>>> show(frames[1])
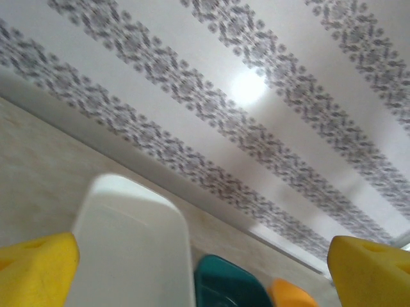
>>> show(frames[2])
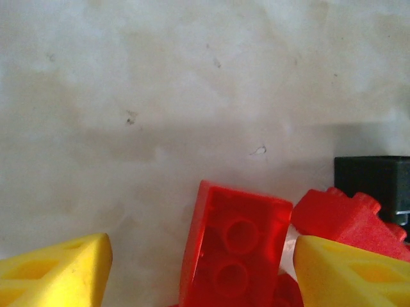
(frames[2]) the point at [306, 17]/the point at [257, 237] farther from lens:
point at [306, 17]
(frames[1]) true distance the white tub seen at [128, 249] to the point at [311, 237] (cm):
58
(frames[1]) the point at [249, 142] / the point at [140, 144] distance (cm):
23
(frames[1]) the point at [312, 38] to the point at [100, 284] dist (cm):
51
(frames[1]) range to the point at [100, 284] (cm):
31
